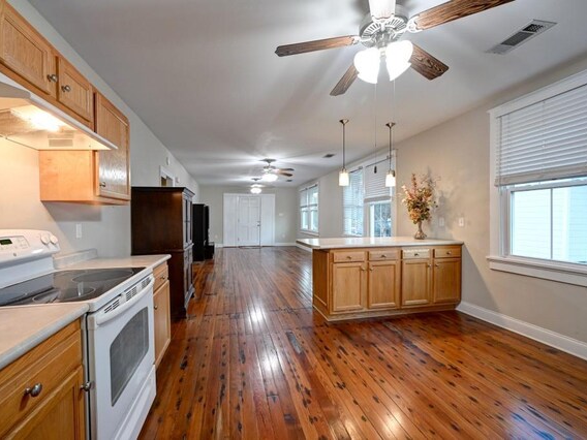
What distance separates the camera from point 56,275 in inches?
60.9

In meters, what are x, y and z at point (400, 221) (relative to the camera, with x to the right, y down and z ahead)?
(1.71, 0.02, 4.58)

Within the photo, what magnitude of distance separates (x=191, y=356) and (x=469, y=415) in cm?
204

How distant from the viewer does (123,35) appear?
1817 mm

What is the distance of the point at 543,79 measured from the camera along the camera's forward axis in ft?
8.77

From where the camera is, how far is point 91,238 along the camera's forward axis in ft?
7.25

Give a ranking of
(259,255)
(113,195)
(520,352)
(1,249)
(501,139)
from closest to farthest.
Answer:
(1,249)
(113,195)
(520,352)
(501,139)
(259,255)

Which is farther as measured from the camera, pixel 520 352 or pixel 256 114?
pixel 256 114

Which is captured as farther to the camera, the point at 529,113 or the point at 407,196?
the point at 407,196

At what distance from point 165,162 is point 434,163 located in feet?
13.8

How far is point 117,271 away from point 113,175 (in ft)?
2.52

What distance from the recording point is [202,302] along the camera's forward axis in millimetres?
3817

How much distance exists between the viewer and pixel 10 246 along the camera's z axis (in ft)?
4.23

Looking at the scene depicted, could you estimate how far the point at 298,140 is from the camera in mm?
4455

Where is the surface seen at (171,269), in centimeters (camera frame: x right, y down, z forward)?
(-146, 58, 319)

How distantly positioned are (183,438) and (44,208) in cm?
161

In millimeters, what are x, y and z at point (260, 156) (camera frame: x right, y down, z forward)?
(-665, -1264, 5471)

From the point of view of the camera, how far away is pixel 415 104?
10.4ft

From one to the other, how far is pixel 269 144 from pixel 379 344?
3.32m

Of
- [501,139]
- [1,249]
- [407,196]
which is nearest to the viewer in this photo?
[1,249]

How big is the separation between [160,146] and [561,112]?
4825mm

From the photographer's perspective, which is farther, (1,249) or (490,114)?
(490,114)

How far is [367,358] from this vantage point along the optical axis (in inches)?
94.1
